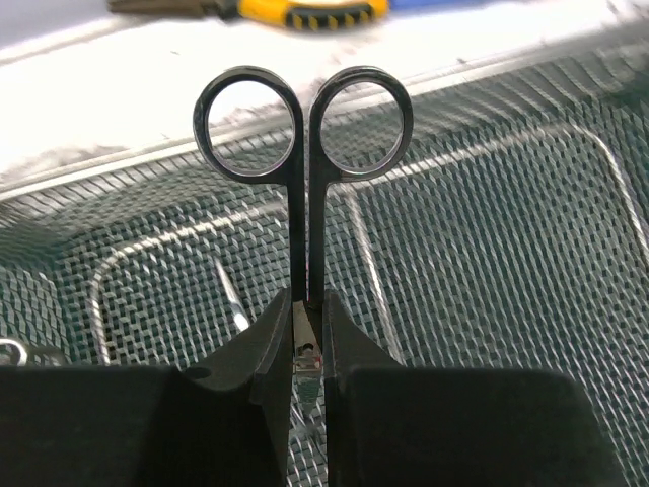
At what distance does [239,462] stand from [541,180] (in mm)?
223

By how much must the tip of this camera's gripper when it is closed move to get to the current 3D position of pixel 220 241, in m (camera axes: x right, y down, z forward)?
(-0.052, -0.022, 0.069)

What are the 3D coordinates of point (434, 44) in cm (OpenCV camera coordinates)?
(6.2, -11.9, 23.0)

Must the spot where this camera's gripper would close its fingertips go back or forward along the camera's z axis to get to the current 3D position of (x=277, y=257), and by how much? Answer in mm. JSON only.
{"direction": "forward", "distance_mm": 68}

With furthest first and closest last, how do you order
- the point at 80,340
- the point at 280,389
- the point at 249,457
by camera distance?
the point at 80,340 → the point at 280,389 → the point at 249,457

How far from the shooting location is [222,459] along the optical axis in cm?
5.6

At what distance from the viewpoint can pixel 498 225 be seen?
0.221 m

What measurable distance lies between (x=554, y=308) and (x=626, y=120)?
115 mm

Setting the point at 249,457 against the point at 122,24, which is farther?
the point at 122,24

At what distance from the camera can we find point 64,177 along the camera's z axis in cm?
22.2

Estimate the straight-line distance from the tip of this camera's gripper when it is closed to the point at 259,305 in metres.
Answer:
0.073

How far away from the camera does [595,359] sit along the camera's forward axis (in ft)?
0.703

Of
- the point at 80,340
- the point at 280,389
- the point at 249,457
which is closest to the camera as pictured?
the point at 249,457

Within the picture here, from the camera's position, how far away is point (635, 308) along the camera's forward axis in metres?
0.218

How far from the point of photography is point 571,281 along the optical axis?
218 mm

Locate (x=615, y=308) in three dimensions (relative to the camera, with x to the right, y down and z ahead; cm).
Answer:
(15.9, 3.3, 21.7)

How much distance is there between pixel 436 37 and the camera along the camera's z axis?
231 mm

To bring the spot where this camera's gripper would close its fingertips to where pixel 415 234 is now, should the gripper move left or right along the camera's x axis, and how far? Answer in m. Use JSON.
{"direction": "right", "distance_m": 0.055}

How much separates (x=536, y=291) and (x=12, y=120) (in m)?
0.312

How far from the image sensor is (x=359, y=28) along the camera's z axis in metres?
0.231

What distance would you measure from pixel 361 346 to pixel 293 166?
0.167 feet

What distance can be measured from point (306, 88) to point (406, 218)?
9.3cm

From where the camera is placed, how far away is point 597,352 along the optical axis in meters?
0.215

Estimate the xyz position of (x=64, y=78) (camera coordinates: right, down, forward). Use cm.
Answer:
(-15.3, -9.9, 22.8)

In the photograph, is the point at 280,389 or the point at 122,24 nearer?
the point at 280,389
